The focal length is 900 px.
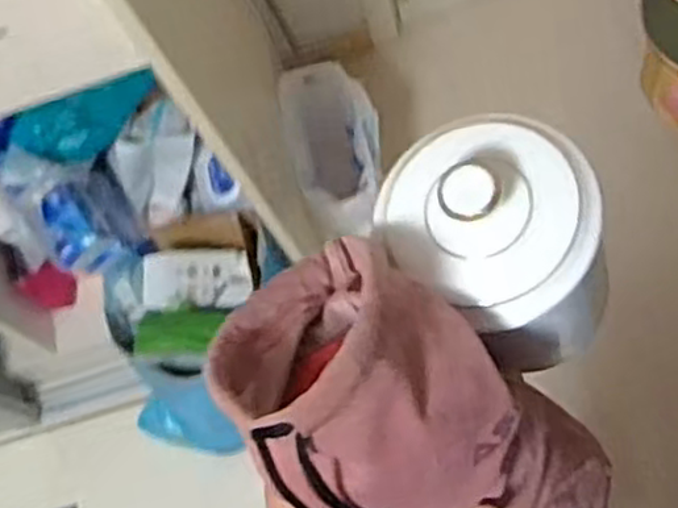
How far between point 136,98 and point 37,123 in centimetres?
16.0

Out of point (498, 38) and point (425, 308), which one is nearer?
point (425, 308)

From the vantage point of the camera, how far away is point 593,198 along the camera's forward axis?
332 millimetres

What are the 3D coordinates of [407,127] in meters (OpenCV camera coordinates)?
(0.158, -0.283, 2.081)

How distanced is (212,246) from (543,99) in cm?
92.2

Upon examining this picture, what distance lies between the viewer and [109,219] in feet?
5.145

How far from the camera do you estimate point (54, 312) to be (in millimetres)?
1863

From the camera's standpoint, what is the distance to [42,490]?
185.6 cm

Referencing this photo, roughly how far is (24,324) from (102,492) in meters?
0.376

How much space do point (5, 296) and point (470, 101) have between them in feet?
3.529

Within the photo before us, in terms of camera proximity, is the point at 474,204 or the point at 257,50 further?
the point at 257,50

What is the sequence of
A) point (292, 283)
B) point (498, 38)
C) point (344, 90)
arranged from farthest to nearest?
point (498, 38), point (344, 90), point (292, 283)

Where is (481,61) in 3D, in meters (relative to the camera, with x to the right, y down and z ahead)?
(0.322, -0.428, 2.071)

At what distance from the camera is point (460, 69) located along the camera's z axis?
2.074 meters

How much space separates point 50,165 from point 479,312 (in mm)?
1291

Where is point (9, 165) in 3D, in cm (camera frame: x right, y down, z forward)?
(-51.7, -13.5, 149.5)

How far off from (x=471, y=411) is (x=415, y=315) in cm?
3.9

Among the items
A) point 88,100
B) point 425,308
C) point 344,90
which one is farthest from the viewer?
point 344,90

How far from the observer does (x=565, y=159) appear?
33.9cm

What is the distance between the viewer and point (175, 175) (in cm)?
163.5

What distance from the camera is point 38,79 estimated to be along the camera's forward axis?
99.0 centimetres

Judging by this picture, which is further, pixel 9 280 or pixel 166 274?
pixel 9 280

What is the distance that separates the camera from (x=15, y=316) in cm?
180.6
